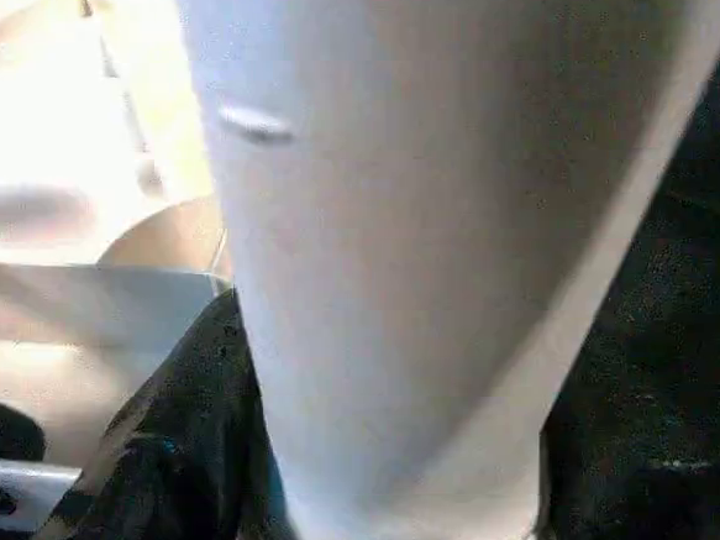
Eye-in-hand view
How far from the camera would you say pixel column 256, row 461 is (cm)? 8.0 cm
Guess how far pixel column 445, row 198 is from the lens. (Unit: cm) 4.3 cm
Distance of pixel column 425, row 126 from the lens (cm)? 4.0 cm
what depth is pixel column 532, row 527 at
(Unit: cm) 8.0 cm
What depth does the camera see pixel column 469, row 126 at (cm)? 4.0 cm
